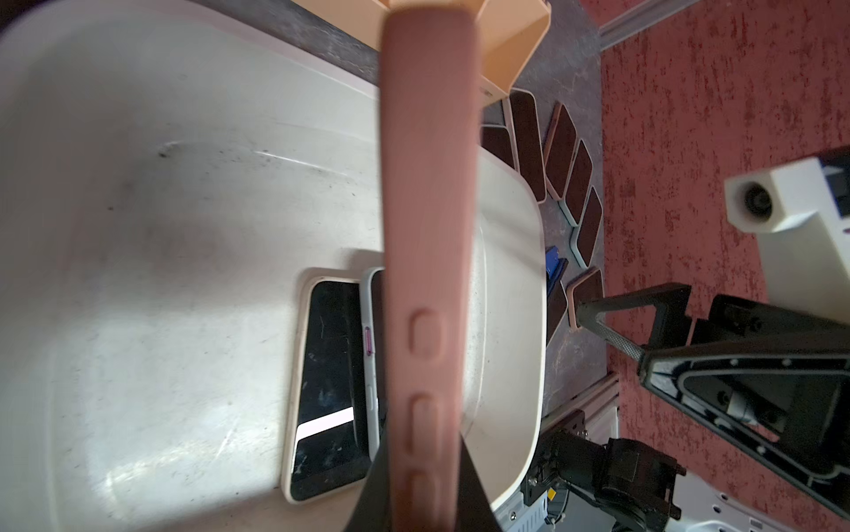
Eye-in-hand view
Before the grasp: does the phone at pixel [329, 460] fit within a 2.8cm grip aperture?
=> no
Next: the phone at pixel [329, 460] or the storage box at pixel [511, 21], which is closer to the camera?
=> the phone
